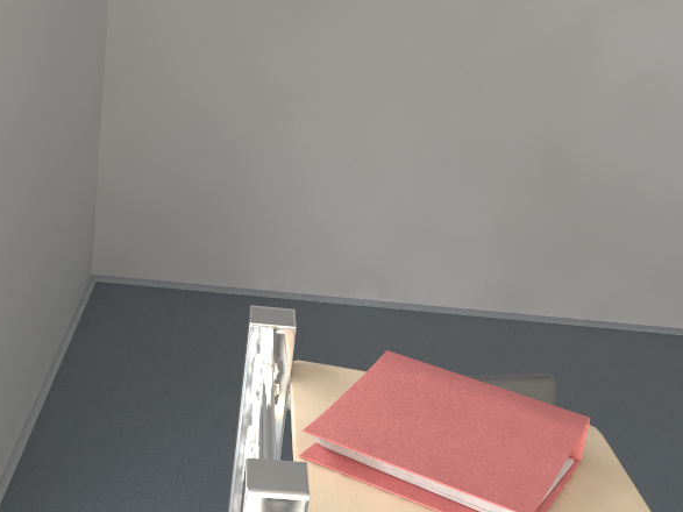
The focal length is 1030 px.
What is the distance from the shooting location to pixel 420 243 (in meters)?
5.94

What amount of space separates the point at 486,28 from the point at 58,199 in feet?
8.18

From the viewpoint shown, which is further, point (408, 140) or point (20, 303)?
point (408, 140)

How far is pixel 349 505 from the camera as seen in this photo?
1.31 meters

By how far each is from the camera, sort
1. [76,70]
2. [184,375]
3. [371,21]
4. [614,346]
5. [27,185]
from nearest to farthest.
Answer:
[27,185]
[76,70]
[184,375]
[371,21]
[614,346]

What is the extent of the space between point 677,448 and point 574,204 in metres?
1.64

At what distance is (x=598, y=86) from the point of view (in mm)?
5702

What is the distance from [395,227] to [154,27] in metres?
1.73

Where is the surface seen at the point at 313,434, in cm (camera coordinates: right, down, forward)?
(-4, 24, 138)

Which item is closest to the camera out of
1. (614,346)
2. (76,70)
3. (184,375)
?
(76,70)

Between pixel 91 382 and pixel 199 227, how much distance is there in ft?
4.50

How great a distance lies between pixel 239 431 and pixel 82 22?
11.0 feet

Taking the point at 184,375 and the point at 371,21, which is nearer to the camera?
the point at 184,375

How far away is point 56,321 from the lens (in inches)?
187

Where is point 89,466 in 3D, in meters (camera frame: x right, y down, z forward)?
(-0.98, 0.81, 4.04)

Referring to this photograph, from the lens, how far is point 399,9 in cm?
548

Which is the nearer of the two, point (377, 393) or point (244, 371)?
point (377, 393)

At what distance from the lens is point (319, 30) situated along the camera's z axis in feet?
18.0

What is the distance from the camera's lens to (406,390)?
151 centimetres

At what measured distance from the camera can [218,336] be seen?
5337mm

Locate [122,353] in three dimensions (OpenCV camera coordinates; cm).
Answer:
(-106, 47, 501)

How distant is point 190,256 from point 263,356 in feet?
14.2

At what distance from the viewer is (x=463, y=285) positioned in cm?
604
